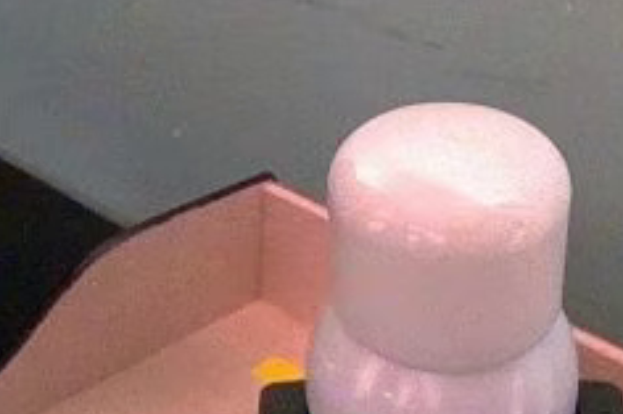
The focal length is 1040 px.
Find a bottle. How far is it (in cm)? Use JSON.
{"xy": [442, 373], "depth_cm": 14.0}
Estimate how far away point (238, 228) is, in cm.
41.4
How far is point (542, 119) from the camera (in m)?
0.438
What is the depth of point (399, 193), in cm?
13.5
